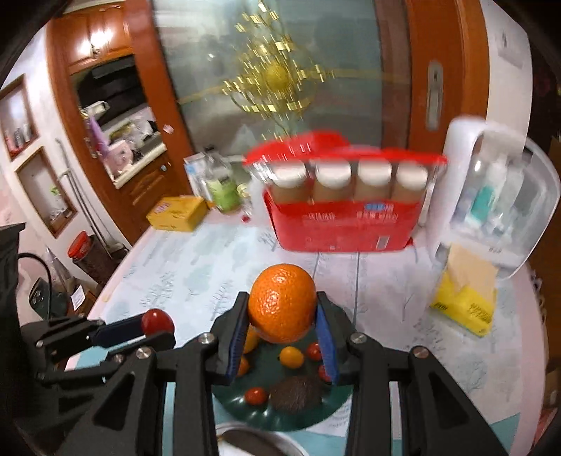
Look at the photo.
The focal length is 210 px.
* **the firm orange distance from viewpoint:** 0.105 m.
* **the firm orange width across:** 0.037 m.
